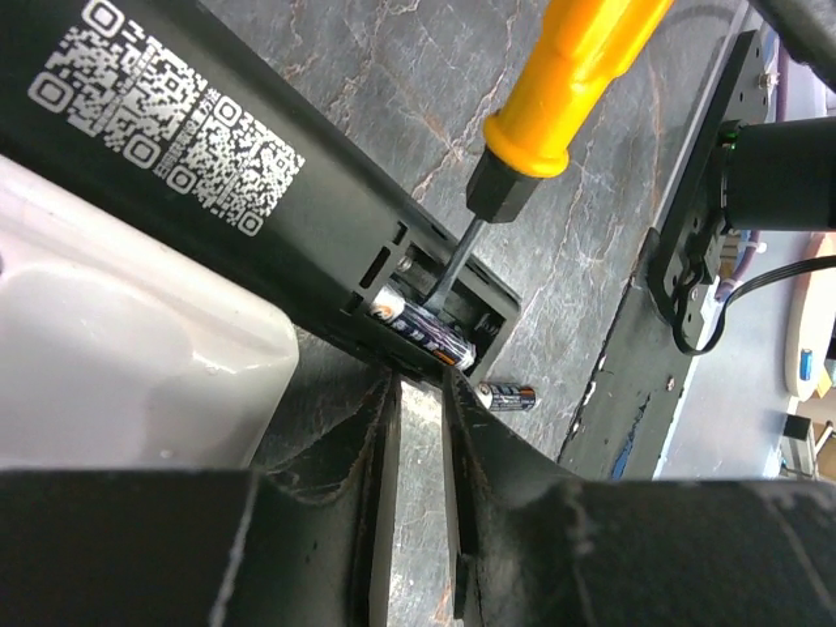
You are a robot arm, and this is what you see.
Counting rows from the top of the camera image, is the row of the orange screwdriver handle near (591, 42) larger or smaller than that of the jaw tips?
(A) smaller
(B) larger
A

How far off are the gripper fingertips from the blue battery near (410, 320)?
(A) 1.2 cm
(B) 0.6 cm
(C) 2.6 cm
C

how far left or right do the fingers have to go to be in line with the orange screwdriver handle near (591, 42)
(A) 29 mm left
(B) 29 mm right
B

